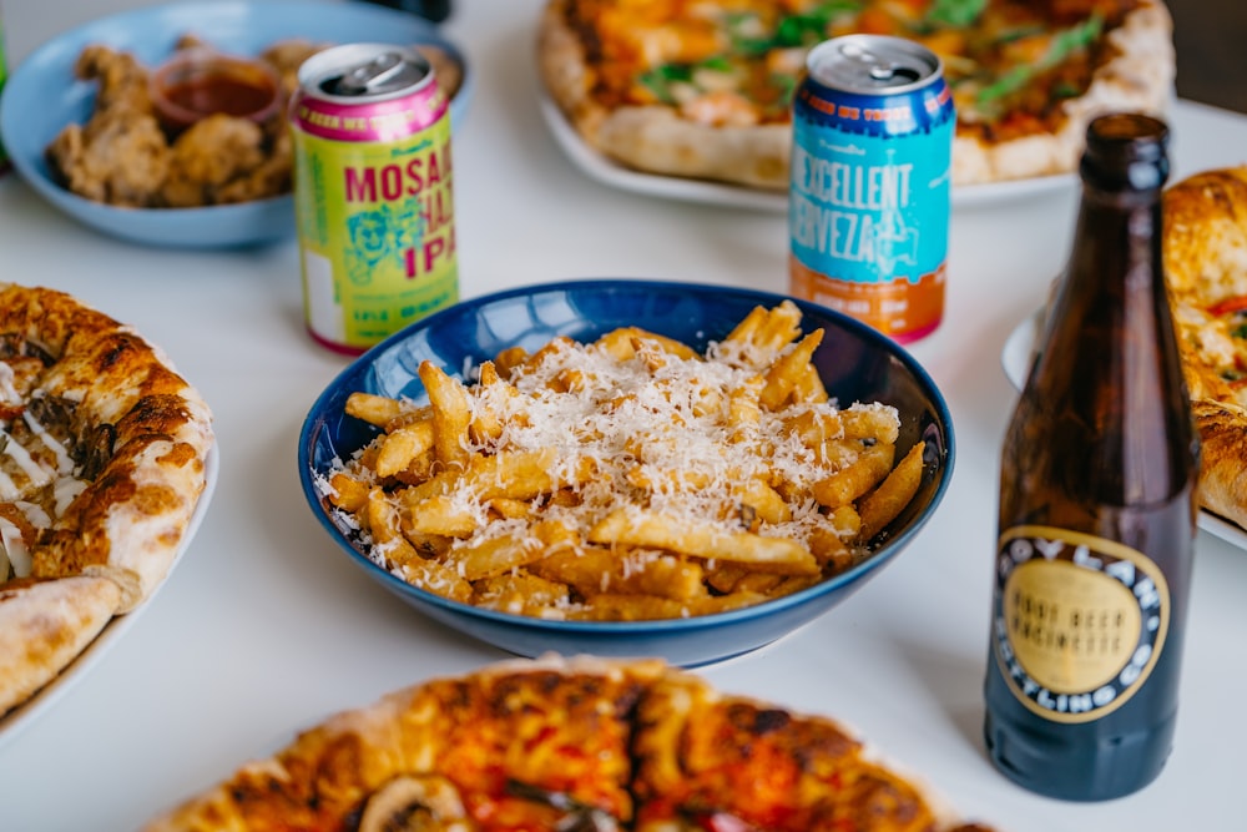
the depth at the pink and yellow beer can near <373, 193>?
about 93 cm
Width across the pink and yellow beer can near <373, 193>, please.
about 6 cm
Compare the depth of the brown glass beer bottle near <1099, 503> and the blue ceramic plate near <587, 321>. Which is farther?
the blue ceramic plate
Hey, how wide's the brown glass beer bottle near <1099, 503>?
about 6 cm
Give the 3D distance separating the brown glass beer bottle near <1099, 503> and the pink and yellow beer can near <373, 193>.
about 37 cm
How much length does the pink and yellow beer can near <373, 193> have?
about 12 cm
